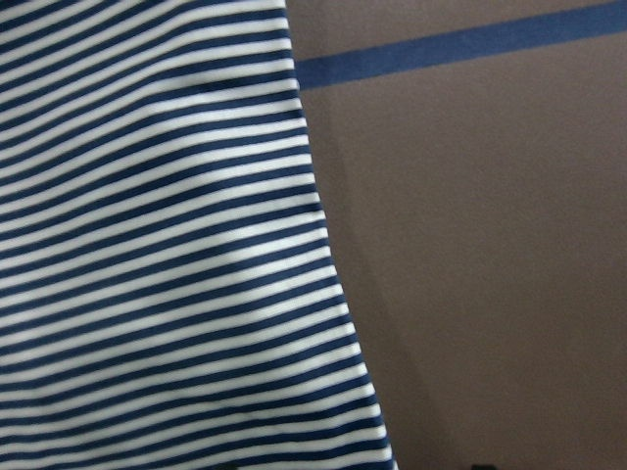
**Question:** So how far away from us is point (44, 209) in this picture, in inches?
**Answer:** 6.1 in

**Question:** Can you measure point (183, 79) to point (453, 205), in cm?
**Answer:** 9.6 cm

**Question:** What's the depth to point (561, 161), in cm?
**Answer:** 14.7 cm

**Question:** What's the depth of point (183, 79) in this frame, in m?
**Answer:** 0.145 m

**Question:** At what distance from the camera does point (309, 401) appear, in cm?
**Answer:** 13.8 cm

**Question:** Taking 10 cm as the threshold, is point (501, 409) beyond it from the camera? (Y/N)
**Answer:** Y

